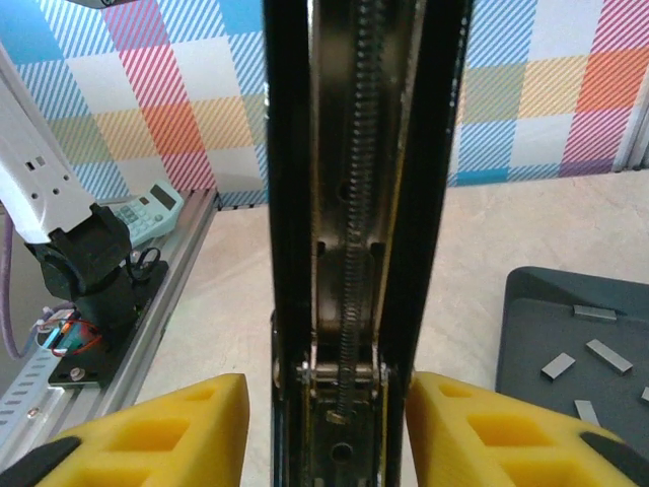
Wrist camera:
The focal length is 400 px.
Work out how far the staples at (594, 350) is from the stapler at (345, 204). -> 40.4 cm
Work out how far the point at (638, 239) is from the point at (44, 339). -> 73.5 cm
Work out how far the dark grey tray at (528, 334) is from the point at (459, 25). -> 41.4 cm
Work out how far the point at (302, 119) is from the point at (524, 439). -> 6.6 cm
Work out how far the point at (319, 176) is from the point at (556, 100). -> 70.1 cm
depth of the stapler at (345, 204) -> 6.5 cm
